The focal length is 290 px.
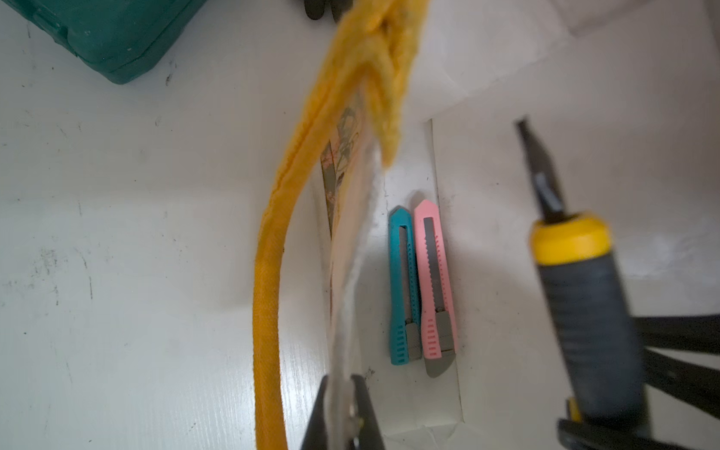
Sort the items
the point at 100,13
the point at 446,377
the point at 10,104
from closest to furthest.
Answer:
the point at 100,13, the point at 10,104, the point at 446,377

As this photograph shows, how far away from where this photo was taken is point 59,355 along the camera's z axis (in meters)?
0.20

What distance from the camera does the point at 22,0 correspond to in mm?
165

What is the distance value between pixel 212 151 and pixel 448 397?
322mm

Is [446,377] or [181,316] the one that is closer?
[181,316]

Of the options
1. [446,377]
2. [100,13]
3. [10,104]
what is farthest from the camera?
[446,377]

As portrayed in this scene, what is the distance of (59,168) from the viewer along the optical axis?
205 millimetres

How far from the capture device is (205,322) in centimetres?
23.5

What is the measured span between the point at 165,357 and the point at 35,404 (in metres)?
0.09

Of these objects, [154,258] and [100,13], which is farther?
[154,258]

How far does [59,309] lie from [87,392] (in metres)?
0.06

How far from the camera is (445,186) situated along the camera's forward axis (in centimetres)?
29.9

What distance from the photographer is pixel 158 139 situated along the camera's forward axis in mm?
228

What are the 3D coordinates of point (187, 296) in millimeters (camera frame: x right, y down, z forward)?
(-144, 56, 231)

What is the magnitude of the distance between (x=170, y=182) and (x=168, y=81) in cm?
7.9

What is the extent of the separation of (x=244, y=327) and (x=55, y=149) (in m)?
0.19

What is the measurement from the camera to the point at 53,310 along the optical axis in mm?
201

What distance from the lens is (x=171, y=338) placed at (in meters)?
0.23

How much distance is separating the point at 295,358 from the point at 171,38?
0.896ft

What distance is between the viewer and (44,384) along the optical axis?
0.20 meters

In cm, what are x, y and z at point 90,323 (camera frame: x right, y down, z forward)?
(-20.8, 7.1, 20.9)

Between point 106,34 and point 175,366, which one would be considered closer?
point 106,34

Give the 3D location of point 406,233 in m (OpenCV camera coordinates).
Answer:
(0.046, 0.008, 0.294)
